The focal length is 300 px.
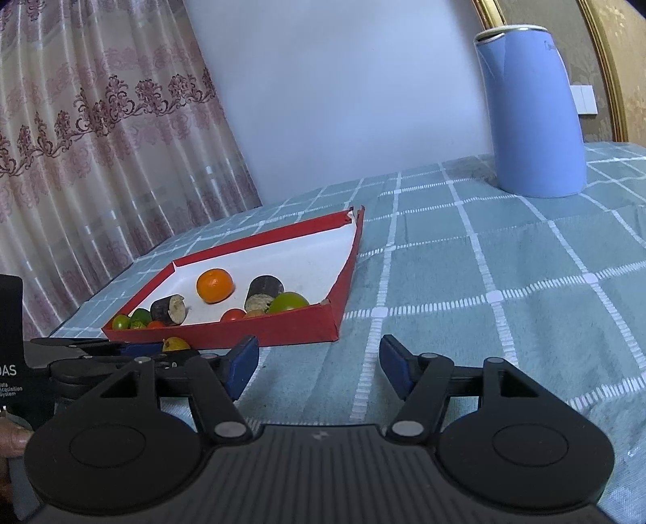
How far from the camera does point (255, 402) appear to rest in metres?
0.188

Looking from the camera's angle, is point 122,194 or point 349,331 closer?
point 349,331

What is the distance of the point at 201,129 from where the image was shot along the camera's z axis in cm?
126.5

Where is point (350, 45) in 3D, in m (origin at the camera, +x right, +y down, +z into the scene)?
(0.112, -0.814, 0.877)

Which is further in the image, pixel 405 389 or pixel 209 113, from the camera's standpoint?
pixel 209 113

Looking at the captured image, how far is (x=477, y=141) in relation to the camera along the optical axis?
0.862 m

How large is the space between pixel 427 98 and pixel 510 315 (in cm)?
95.6

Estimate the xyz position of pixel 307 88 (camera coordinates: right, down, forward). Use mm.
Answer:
(-49, -720, 1057)

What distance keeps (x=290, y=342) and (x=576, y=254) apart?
0.838ft

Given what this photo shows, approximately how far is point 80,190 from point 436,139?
1.336 meters

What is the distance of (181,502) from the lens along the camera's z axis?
0.113 feet

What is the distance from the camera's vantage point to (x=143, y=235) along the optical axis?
109.7cm

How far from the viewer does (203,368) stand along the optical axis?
0.083 meters

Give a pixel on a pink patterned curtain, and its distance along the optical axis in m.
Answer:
(100, 141), 0.898 m

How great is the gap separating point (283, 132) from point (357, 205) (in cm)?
92.1

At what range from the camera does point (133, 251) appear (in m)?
1.041

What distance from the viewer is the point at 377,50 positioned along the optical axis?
2.778ft

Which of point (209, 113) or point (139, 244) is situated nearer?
point (139, 244)
